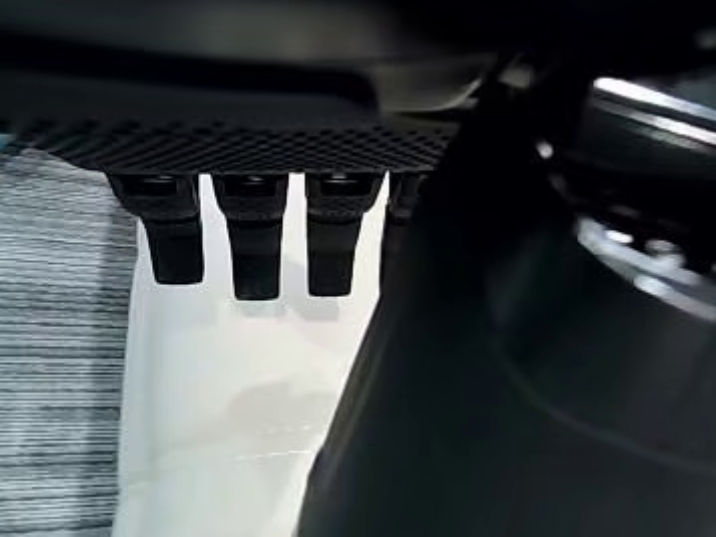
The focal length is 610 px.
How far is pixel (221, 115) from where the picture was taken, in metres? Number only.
0.075
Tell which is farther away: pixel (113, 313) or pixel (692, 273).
pixel (113, 313)
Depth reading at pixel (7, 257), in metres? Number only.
0.642
